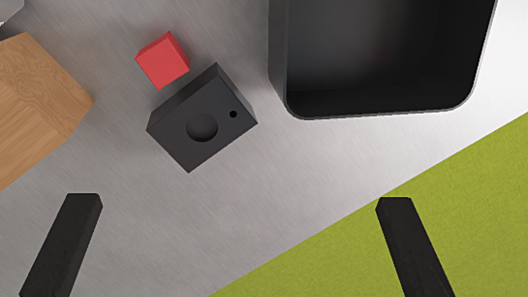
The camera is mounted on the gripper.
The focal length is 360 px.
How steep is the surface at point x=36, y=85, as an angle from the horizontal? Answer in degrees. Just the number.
90
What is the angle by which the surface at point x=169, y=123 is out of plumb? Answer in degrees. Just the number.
90
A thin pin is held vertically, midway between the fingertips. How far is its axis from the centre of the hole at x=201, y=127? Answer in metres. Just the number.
0.045
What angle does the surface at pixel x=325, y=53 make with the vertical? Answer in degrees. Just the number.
90
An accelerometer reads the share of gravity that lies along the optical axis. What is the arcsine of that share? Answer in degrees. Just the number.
61
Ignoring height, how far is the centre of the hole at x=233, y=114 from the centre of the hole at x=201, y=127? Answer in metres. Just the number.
0.025
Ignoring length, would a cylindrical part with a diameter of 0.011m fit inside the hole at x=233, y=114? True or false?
false
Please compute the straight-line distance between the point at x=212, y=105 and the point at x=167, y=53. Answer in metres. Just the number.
0.048
